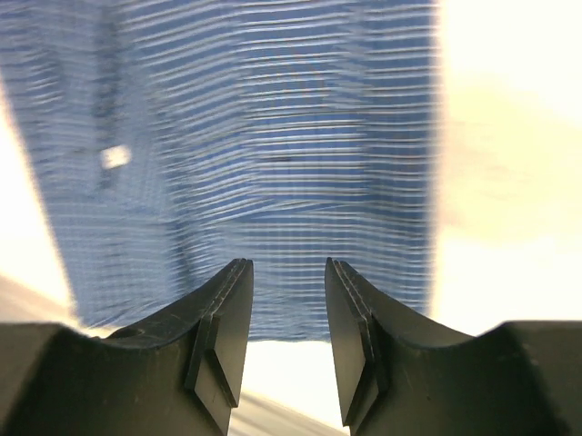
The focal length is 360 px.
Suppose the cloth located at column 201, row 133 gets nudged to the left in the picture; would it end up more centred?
No
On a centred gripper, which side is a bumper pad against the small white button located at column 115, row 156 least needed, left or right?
Right
